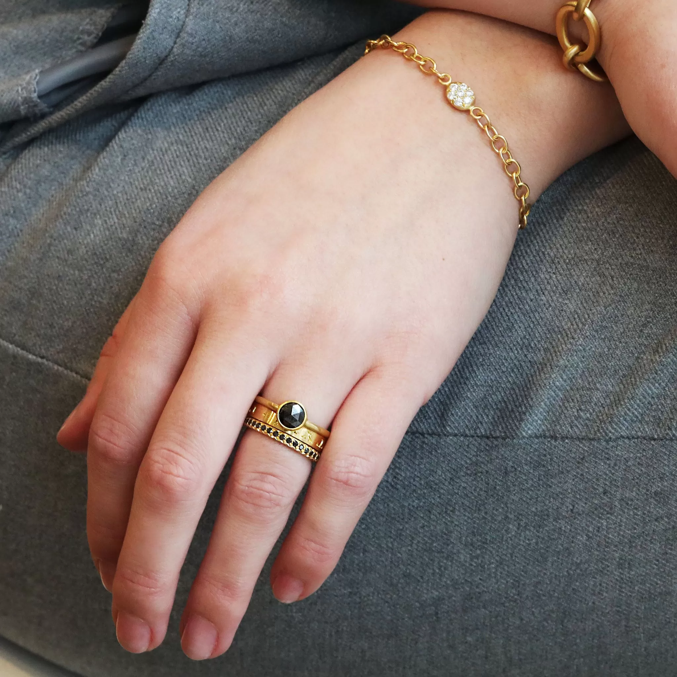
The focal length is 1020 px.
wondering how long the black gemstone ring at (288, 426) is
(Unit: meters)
0.020 m.

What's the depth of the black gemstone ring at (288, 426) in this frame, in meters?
0.245 m.

